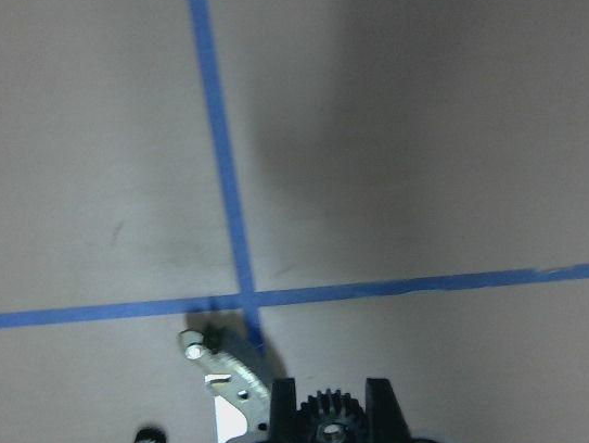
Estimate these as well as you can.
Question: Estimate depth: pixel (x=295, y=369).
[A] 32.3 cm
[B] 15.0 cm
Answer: [A] 32.3 cm

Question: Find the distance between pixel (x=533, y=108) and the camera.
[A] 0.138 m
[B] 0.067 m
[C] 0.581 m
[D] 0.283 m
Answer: [D] 0.283 m

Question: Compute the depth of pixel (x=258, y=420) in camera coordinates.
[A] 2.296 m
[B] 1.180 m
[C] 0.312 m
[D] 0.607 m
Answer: [C] 0.312 m

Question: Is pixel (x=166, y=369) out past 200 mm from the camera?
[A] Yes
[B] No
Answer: [A] Yes

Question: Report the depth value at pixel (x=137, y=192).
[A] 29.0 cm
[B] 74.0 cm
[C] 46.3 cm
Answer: [A] 29.0 cm

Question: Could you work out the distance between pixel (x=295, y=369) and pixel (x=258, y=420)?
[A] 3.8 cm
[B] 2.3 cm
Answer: [A] 3.8 cm

